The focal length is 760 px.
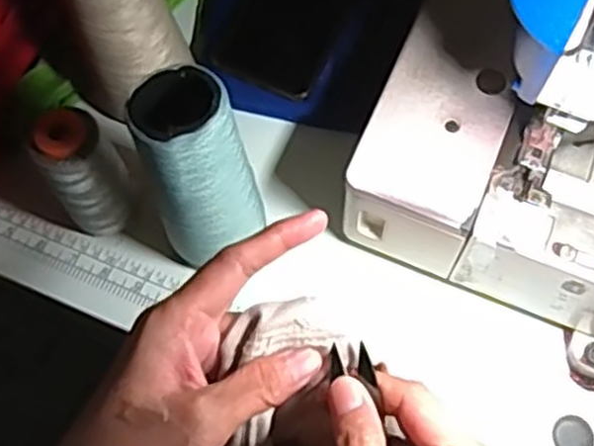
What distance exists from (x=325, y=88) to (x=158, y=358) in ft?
0.952

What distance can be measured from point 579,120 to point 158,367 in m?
0.222

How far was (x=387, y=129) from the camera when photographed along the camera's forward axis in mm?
445

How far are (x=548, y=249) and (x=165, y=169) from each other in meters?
0.209

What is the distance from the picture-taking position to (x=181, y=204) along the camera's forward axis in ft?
1.382

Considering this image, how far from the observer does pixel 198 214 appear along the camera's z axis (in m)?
0.436

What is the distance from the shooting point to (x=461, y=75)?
1.493 feet

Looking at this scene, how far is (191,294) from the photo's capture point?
32.1 centimetres

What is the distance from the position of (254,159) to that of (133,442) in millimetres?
286

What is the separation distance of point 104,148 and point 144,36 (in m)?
0.081

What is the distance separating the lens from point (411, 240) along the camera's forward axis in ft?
1.571

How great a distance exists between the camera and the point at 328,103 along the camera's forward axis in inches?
21.53

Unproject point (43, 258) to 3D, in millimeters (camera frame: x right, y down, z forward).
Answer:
(-173, 23, 534)

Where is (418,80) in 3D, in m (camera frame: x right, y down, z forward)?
(0.074, -0.087, 0.455)

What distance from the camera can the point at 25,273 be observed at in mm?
533

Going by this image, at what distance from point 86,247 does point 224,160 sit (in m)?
0.176

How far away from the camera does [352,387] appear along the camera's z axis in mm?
321

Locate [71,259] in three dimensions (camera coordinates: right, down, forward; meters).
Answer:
(-0.154, 0.024, 0.533)
